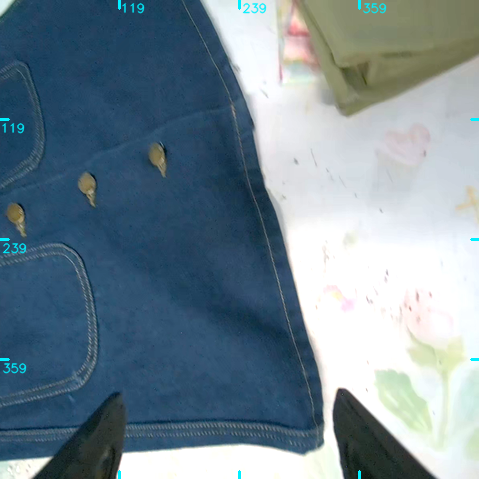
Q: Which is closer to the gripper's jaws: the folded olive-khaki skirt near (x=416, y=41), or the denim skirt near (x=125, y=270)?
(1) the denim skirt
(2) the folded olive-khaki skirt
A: (1)
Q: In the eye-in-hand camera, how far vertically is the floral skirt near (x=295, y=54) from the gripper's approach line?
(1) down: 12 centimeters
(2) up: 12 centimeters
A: (2)
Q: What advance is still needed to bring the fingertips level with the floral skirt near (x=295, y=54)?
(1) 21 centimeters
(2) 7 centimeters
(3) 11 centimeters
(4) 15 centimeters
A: (1)
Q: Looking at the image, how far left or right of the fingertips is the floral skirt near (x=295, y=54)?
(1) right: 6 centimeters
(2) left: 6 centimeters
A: (1)
